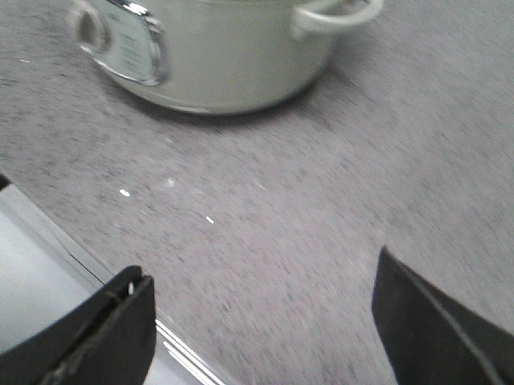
how far left right up down to get on the knob
Use millimetres. Left by 125 mm, up by 72 mm
To center the gripper on the pot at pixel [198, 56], go left or right? Left
How far forward is the pot, measured from the fingertips along where the gripper points? Use millimetres. 207 mm
To center the gripper's aim on the pot, which vertical direction in the camera picture? Up
What's the approach distance from the fingertips to the knob? Use millimetres. 215 mm
